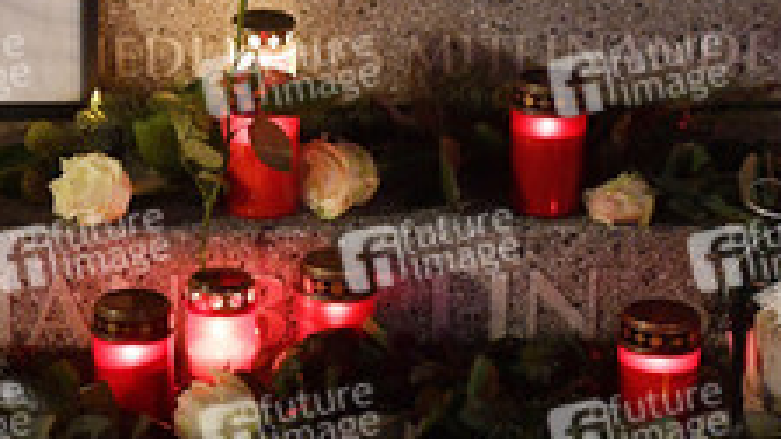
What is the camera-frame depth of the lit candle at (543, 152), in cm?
225.9
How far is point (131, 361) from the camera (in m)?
2.14
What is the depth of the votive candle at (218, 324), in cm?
232.7
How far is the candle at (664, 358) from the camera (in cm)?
225.4
